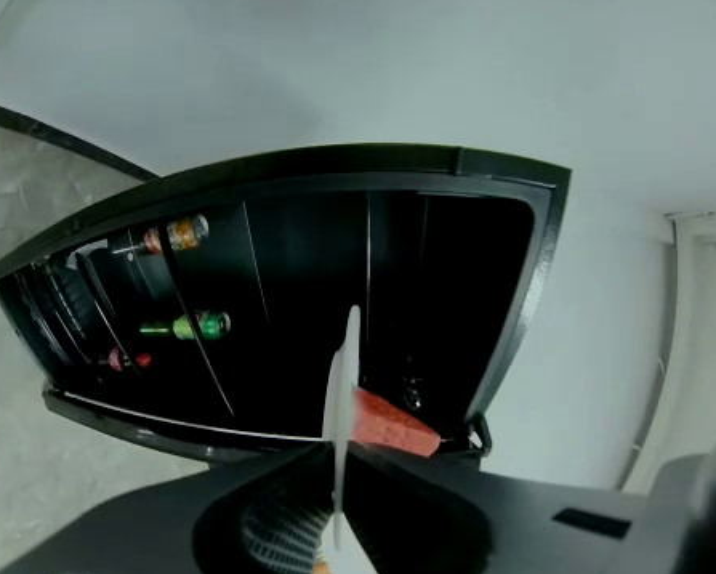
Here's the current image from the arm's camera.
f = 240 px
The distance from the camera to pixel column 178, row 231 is 38 cm.
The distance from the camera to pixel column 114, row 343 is 42 cm.
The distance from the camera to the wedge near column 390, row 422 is 13 cm.
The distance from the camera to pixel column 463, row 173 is 18 cm.
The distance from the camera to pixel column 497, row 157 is 17 cm.
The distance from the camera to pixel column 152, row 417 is 33 cm.
